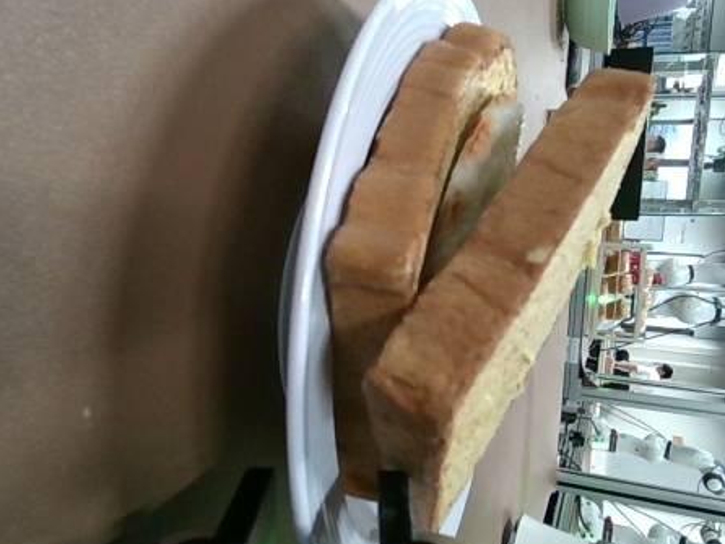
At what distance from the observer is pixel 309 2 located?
18.6 centimetres

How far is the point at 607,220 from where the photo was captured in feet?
0.680

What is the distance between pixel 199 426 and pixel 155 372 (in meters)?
0.023

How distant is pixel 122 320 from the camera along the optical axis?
124 millimetres

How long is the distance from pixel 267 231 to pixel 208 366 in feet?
0.134

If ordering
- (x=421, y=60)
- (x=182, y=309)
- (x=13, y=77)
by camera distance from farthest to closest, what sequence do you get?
(x=421, y=60), (x=182, y=309), (x=13, y=77)

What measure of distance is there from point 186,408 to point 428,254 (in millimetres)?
66

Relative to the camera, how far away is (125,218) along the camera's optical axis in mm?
123

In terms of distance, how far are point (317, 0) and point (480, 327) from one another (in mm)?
118

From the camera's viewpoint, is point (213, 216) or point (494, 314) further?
point (213, 216)

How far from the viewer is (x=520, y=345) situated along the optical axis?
0.150m

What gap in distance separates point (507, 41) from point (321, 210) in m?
0.115

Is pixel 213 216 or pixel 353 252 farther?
pixel 213 216

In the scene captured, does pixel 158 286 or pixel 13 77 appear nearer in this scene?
pixel 13 77

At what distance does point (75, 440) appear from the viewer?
114 mm

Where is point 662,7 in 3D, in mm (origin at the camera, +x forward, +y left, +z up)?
(1034, -491, 434)

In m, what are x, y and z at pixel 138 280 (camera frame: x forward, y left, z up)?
(0.127, 0.045, -0.002)

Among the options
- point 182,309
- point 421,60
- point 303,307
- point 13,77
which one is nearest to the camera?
point 13,77

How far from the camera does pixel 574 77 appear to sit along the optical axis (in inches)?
35.75

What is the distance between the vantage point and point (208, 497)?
0.155 metres

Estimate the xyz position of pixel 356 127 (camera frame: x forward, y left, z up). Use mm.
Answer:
(144, 1, 33)

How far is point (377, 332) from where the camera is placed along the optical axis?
0.441 ft

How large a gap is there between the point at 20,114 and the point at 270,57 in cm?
8.1
